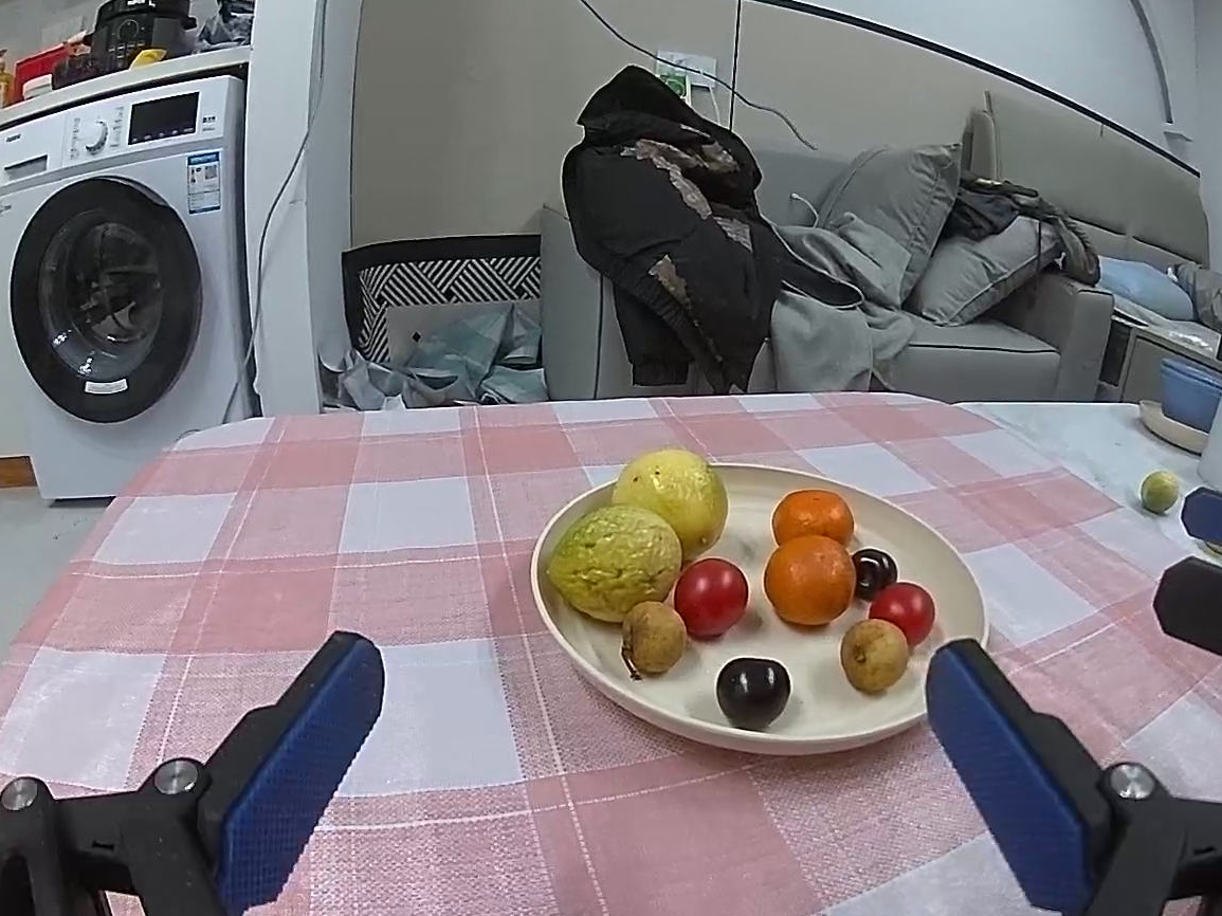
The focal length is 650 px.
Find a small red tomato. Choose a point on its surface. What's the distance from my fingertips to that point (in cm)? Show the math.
Where the fingertips would meet: pixel (652, 621), depth: about 13.1 cm
Small red tomato: pixel (713, 591), depth: about 25.7 cm
Forward = object depth - fingertip depth = 25.7 - 13.1 = 12.6 cm
Right of the fingertips: about 2.4 cm
Down from the fingertips: about 2.2 cm
Total distance = sqrt(forward^2 + right^2 + down^2) = sqrt(12.6^2 + 2.4^2 + 2.2^2) = 13.0 cm
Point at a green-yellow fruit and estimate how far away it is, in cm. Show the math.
Position in the image: (619, 557)
Edge pixels: (573, 607), (662, 518)
Size in the image = sqrt((662 - 573)^2 + (607 - 518)^2) = 126 px
Real size: about 5.1 cm
Distance = focal length * real size / size in the image = 650 * 5.1 / 126 = 26.3 cm
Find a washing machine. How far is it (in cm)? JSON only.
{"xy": [102, 396], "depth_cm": 93.8}
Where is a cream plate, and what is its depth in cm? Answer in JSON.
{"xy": [825, 715], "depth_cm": 22.6}
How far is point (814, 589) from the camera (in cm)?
25.9
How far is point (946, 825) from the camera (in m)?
0.178
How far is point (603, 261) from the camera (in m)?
0.982
